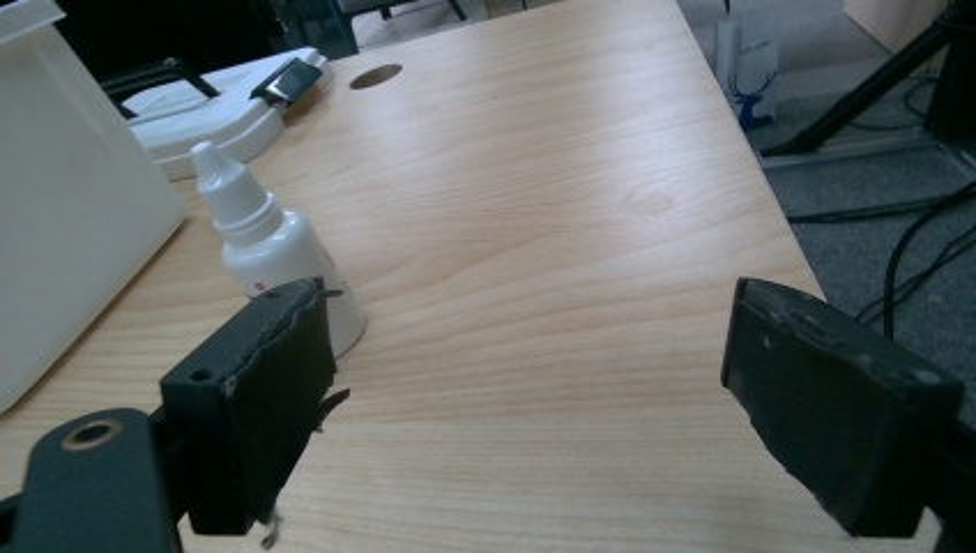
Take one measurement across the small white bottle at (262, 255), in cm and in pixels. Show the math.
True size ≈ 2.8 cm
Edge pixels: (238, 281), (301, 217)
Size in the image = √((301 − 238)² + (281 − 217)²) = 90 px
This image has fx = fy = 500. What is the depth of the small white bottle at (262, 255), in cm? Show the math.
Depth = focal length × true size / size in the image = 500 × 2.8 / 90 = 15.6 cm
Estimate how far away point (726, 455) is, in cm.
12.2
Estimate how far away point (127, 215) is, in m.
0.270
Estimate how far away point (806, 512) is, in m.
0.108
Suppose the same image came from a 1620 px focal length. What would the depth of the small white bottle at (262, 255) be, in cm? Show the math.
Depth = focal length × true size / size in the image = 1620 × 2.8 / 90 = 50.4 cm
